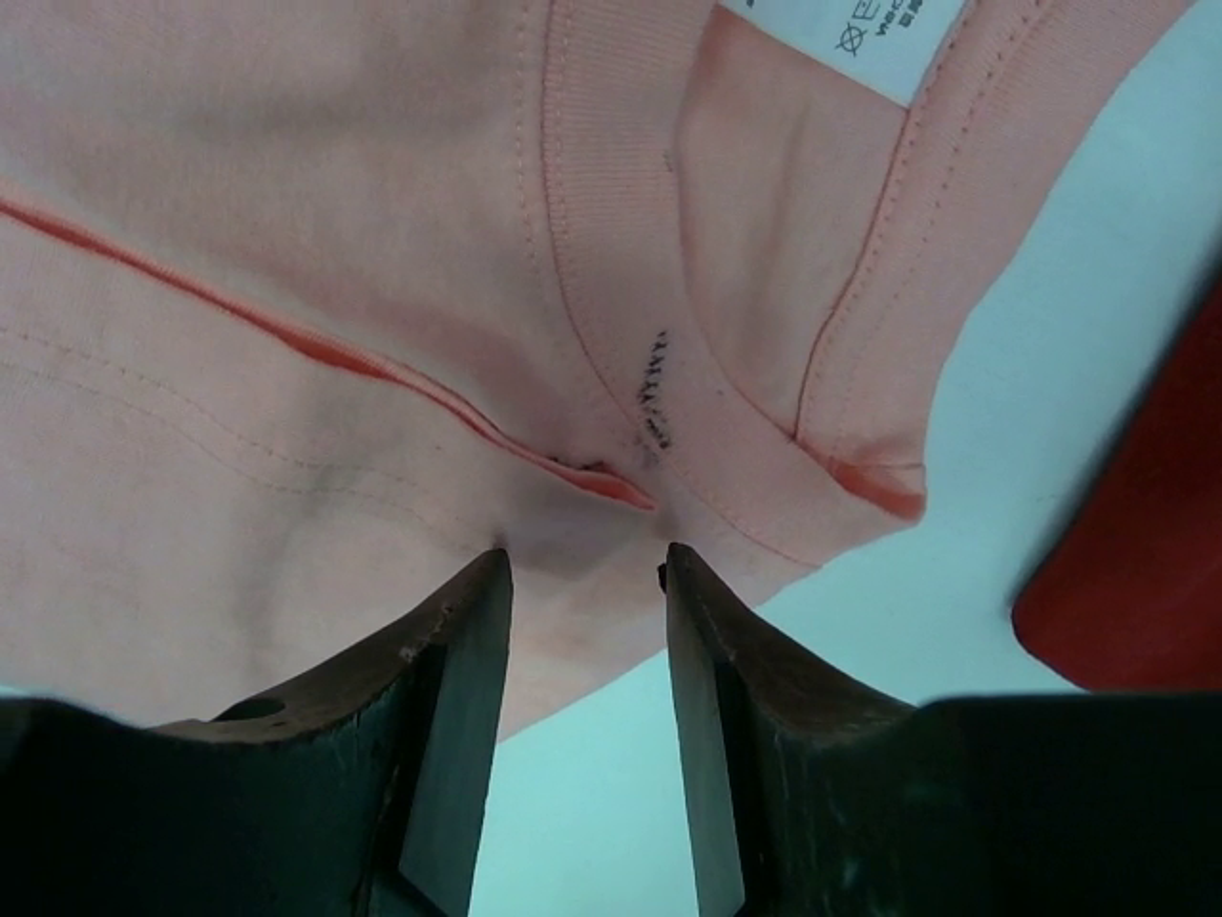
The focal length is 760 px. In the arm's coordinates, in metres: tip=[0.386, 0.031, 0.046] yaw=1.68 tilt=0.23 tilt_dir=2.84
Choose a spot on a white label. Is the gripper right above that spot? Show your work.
White label: at (881, 42)
Where the gripper would land: (585, 532)
Error right in the image ≈ 0.046 m
Error up in the image ≈ 0.088 m
Image right, in the arm's axes = (cos(yaw), sin(yaw)) = (cos(1.68), sin(1.68)) = (-0.109, 0.994)
Image up, in the arm's axes = (-sin(yaw), cos(yaw)) = (-0.994, -0.109)
Move = error right × image right + error up × image up = 0.046 × (-0.109, 0.994) + 0.088 × (-0.994, -0.109) = (-0.092, 0.036) m
Goal = tip + move = (0.386, 0.031) + (-0.092, 0.036) = (0.294, 0.067) m
Length of the move = √((-0.092)² + 0.036²) = 0.099 m
Lined up (within 0.02 m)? 0.099 ≥ 0.02, so no
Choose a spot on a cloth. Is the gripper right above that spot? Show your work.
Cloth: at (384, 291)
Where the gripper would land: (585, 532)
Error right in the image ≈ -0.030 m
Error up in the image ≈ 0.055 m
Image right, in the arm's axes = (cos(yaw), sin(yaw)) = (cos(1.68), sin(1.68)) = (-0.109, 0.994)
Image up, in the arm's axes = (-sin(yaw), cos(yaw)) = (-0.994, -0.109)
Move = error right × image right + error up × image up = -0.030 × (-0.109, 0.994) + 0.055 × (-0.994, -0.109) = (-0.051, -0.036) m
Goal = tip + move = (0.386, 0.031) + (-0.051, -0.036) = (0.335, -0.005) m
Length of the move = √((-0.051)² + (-0.036)²) = 0.062 m
Lined up (within 0.02 m)? 0.062 ≥ 0.02, so no
